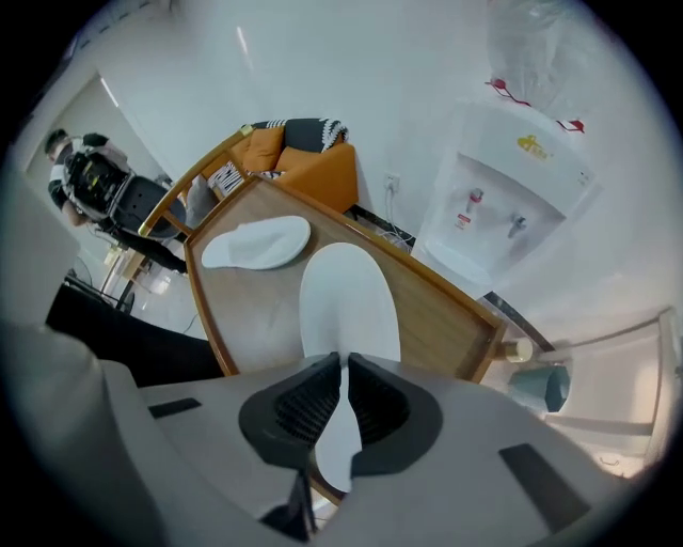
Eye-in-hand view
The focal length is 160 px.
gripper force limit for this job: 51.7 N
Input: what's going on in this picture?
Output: a gripper is over a wooden surface with white slipper-like items on it, in a room with a water dispenser, a sofa and a person in the background.
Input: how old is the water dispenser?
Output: can't tell from the photo
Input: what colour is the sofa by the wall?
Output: orange
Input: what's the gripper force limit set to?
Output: the gripper force limit is 51.7 N.
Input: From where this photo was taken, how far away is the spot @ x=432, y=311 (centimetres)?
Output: 17.8 cm
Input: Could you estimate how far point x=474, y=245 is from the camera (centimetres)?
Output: 37.0 cm
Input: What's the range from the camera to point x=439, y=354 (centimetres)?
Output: 15.7 cm
